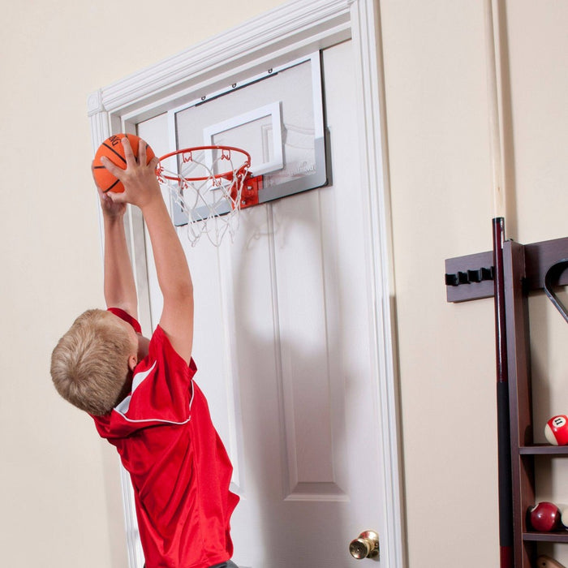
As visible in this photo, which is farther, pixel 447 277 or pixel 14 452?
pixel 14 452

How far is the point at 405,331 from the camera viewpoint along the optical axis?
1.57 m

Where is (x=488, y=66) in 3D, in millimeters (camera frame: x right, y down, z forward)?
(412, -437, 1409)

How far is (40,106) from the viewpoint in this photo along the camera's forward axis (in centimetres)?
249

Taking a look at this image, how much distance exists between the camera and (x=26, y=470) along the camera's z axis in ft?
8.36

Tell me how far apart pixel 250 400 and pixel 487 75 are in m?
1.06

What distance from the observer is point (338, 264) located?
5.90ft

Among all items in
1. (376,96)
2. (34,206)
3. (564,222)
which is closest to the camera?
(564,222)

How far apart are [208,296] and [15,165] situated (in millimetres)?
1035

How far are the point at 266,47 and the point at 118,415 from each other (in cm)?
105

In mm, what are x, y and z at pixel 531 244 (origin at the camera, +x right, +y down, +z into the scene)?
(484, -77, 1370)

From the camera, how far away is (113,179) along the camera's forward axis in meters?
1.60

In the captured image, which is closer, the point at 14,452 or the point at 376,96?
the point at 376,96

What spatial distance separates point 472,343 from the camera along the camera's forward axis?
147 centimetres

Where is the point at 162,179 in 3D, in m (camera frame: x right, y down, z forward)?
(-0.35, -0.30, 2.00)

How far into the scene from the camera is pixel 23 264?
8.41 feet

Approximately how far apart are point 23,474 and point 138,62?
1.52m

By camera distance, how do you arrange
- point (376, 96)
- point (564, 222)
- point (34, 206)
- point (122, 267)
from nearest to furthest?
point (564, 222) < point (376, 96) < point (122, 267) < point (34, 206)

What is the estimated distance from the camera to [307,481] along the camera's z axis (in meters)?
1.84

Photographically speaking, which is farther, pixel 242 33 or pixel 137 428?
pixel 242 33

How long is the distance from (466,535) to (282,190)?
0.97 metres

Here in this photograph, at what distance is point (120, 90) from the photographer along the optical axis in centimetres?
218

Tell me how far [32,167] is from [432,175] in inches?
62.1
